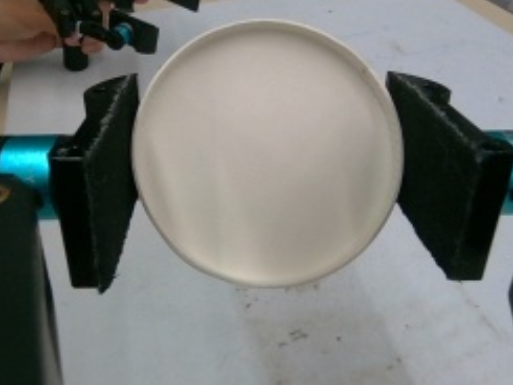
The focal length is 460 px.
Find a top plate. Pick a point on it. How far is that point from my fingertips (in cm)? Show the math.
Where the fingertips would meet: at (261, 159), depth ≈ 11.2 cm
Top plate: at (266, 134), depth ≈ 9.0 cm
Ahead = object depth − fingertip depth = 9.0 − 11.2 = -2.2 cm
Right of the fingertips ≈ -0.1 cm
Down from the fingertips ≈ -0.6 cm
Distance = √(ahead² + right² + down²) = √((-2.2)² + (-0.1)² + (-0.6)²) = 2.3 cm
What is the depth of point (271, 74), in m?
0.09
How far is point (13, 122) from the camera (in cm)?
38.9
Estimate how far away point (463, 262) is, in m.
0.08
